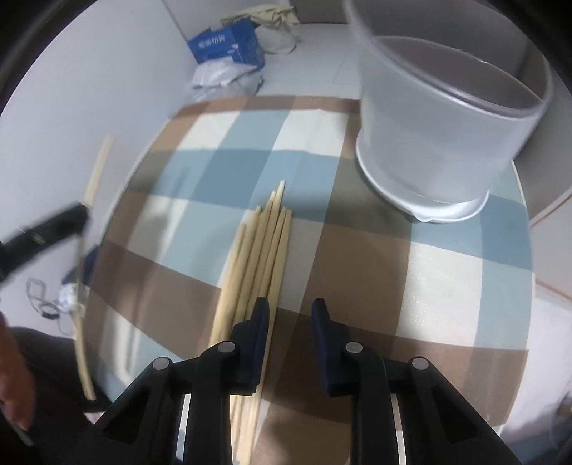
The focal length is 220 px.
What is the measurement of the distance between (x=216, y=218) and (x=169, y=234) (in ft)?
0.141

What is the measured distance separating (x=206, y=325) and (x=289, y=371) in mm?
61

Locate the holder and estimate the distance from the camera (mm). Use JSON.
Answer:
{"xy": [429, 143], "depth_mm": 75}

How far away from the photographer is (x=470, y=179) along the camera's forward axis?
0.080 metres

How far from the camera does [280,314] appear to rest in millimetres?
126

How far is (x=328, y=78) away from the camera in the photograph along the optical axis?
759 mm

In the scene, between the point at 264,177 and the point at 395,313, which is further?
the point at 264,177

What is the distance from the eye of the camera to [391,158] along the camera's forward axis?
0.346 feet

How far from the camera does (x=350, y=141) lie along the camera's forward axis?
0.156 metres

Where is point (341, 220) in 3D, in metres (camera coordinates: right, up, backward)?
(0.033, 0.016, -0.138)

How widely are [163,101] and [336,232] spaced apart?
1.017 metres

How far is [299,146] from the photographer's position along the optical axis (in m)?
0.163

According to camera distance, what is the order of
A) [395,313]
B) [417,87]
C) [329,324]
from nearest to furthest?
[417,87], [329,324], [395,313]

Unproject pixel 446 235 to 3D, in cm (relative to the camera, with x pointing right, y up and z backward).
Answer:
(10.4, 0.7, -12.1)

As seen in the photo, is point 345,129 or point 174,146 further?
point 174,146

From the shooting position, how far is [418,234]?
0.126 m

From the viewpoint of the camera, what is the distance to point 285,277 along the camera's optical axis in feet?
0.438

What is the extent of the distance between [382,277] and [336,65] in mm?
1142
